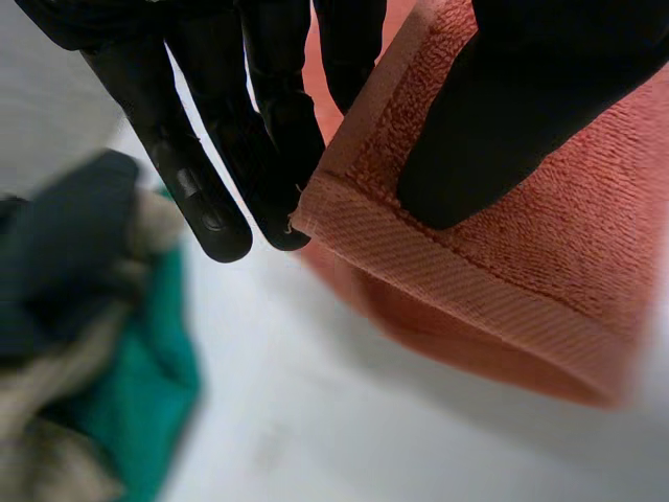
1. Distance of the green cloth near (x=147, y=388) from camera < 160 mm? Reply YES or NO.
NO.
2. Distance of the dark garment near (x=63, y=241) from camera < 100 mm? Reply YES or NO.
NO.
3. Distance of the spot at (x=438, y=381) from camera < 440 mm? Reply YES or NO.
YES.
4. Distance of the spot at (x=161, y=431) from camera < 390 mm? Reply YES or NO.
YES.
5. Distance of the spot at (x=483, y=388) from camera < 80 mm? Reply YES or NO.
NO.
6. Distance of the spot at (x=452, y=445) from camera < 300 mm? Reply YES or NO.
YES.
